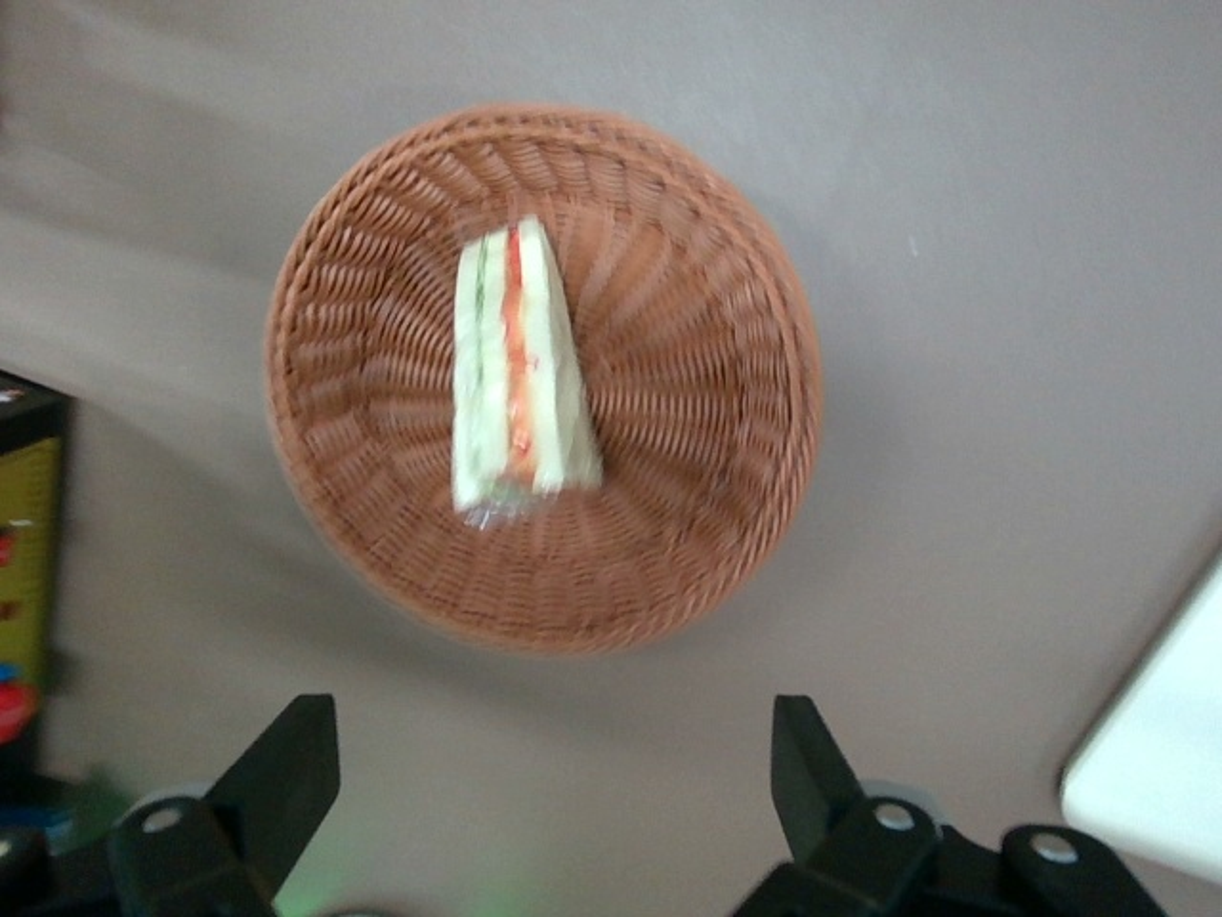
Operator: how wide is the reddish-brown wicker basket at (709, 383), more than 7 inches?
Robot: yep
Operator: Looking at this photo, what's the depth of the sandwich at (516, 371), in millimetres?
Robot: 340 millimetres
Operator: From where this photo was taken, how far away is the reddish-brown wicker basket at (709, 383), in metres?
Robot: 0.417 metres
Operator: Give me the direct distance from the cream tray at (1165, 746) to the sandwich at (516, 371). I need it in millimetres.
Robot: 478 millimetres
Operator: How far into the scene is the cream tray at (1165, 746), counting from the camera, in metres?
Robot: 0.476 metres
